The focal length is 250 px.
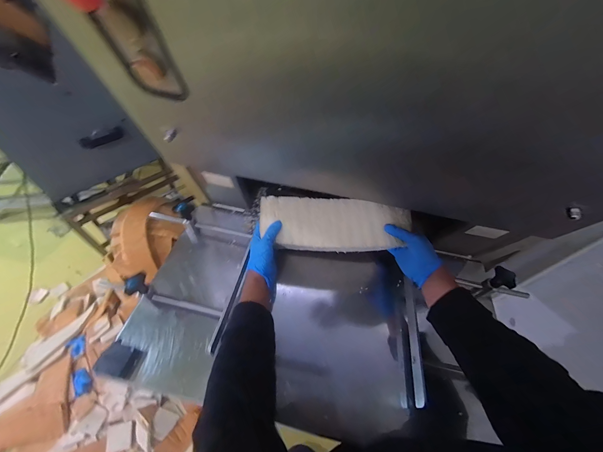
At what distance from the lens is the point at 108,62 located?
293 mm

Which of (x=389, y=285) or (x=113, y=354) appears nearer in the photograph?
(x=113, y=354)

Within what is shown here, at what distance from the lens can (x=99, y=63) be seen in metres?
0.298

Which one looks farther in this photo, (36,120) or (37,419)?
(37,419)

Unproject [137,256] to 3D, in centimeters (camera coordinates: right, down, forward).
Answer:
(-63.2, 11.9, 97.6)

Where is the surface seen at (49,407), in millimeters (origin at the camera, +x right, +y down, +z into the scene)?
(-1101, 794, 1109)

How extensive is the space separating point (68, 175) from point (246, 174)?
3.083ft

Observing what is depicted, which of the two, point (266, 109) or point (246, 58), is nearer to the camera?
point (246, 58)

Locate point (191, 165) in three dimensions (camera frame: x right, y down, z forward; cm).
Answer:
(-22.1, -12.1, 51.0)

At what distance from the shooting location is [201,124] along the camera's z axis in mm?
414

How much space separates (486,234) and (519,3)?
1.173 ft

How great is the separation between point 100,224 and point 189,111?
1.674 m

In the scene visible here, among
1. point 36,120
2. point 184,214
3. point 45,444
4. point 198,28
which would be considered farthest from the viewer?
point 45,444

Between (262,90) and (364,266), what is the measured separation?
435 millimetres

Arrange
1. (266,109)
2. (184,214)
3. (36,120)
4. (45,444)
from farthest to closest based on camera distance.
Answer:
(45,444) > (36,120) > (184,214) > (266,109)

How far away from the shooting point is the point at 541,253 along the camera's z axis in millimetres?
895

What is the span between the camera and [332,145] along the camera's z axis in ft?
1.773

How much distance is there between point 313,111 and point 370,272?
0.384 m

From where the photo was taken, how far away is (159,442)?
3.552ft

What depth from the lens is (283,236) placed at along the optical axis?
0.501 metres

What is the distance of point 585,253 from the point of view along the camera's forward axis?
80.1cm

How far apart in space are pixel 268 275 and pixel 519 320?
127.4cm

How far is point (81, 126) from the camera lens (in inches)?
36.69
